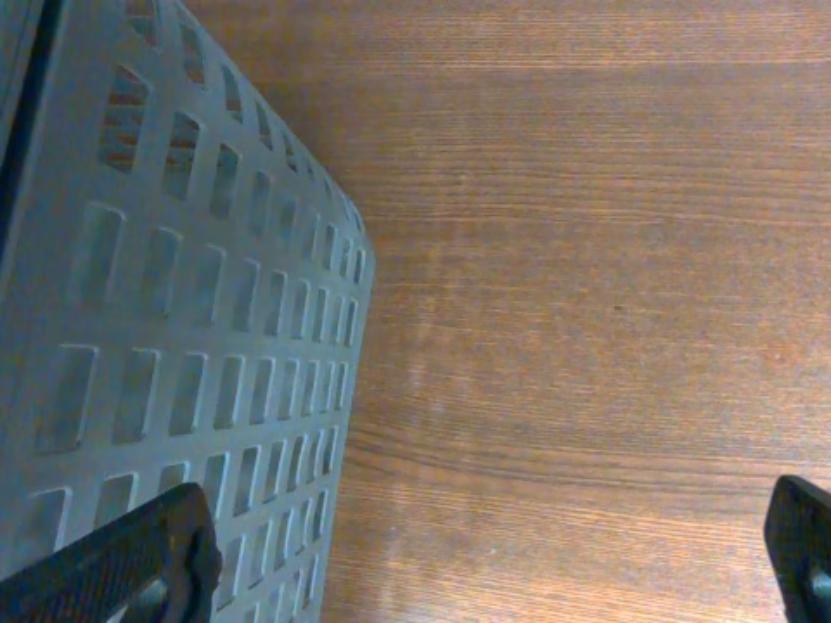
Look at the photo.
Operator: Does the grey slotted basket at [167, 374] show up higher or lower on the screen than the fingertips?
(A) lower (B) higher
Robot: B
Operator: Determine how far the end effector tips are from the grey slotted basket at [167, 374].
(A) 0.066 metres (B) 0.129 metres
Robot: B
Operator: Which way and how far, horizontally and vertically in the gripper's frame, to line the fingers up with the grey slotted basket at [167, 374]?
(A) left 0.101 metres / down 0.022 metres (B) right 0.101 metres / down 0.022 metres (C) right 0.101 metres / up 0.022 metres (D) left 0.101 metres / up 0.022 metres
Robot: A
